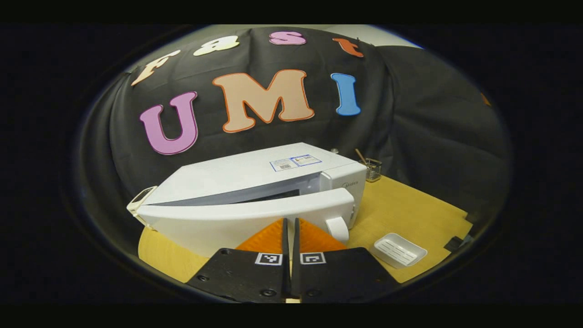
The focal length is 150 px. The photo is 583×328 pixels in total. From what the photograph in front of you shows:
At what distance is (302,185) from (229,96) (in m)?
0.459

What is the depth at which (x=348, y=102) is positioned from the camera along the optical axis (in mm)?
620

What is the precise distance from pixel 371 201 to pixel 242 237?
450 mm

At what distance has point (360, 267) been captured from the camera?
54 mm

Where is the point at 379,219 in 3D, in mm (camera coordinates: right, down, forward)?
(265, 179, 354)

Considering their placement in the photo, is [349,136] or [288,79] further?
[349,136]

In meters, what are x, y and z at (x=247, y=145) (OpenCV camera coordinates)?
(-0.171, -0.096, 0.539)

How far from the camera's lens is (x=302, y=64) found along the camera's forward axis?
1.601ft

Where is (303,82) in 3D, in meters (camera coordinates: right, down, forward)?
(0.050, -0.406, 0.517)

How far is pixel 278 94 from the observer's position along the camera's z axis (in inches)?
19.74

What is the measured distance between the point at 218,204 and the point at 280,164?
14.4 centimetres

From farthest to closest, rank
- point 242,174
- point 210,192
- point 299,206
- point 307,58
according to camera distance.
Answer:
point 307,58 > point 242,174 > point 210,192 > point 299,206

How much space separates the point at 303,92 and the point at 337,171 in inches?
18.71

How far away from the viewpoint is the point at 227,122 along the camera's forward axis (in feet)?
1.560

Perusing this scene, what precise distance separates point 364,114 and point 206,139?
76.5 cm

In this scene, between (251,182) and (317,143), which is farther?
(317,143)

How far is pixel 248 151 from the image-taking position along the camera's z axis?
55.0cm

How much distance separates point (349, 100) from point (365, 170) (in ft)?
1.863

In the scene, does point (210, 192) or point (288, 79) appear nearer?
point (210, 192)

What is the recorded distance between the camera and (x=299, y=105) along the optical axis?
0.545 m

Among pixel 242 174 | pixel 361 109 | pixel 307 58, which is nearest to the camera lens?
pixel 242 174

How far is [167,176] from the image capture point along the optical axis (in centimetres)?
46.2

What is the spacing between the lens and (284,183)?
219 millimetres
